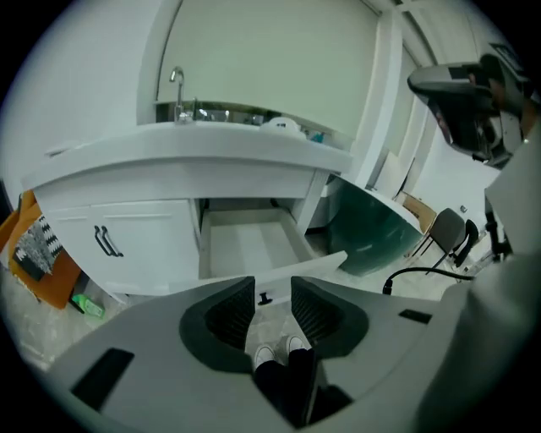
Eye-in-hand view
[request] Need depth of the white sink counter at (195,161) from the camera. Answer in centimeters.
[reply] Approx. 18.5 centimeters.
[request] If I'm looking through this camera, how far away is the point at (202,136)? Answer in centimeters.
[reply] Approx. 14.4 centimeters.
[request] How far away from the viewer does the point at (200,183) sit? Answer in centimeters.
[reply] Approx. 21.1 centimeters.
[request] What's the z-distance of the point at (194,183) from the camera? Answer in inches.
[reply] Approx. 8.2 inches.
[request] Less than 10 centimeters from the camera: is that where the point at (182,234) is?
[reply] Nope.
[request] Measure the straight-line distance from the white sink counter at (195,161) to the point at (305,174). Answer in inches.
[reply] Approx. 8.7 inches.
